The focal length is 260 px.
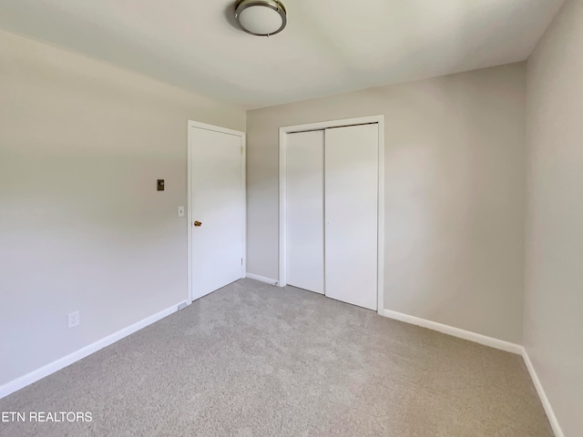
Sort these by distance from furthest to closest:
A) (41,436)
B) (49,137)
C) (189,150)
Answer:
(189,150)
(49,137)
(41,436)

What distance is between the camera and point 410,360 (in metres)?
2.02

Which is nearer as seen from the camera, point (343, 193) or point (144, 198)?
point (144, 198)

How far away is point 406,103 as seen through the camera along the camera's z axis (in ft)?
8.08

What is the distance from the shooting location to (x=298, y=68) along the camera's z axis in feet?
7.24

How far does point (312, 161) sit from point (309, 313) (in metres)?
1.75

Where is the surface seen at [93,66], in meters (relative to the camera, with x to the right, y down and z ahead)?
(-1.57, -1.20, 2.05)

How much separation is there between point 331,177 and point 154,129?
1.88 m

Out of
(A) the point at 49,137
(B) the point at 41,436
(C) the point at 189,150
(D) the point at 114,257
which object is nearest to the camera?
(B) the point at 41,436

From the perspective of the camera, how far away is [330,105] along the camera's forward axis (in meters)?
2.90

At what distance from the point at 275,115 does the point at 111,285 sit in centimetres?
258

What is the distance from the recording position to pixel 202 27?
1.63m

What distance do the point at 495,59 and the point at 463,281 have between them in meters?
1.80

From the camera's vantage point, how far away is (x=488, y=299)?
2.20m

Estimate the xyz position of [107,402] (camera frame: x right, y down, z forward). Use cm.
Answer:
(-115, 116, 162)

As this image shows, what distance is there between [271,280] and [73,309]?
6.83 feet

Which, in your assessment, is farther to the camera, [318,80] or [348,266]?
[348,266]

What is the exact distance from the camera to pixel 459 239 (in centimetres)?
228

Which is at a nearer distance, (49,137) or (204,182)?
(49,137)

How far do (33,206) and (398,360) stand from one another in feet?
9.47

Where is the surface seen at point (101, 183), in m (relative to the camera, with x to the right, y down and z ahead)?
(-1.56, -0.29, 2.13)

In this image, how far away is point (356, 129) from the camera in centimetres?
276

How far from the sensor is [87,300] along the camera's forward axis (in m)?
2.09
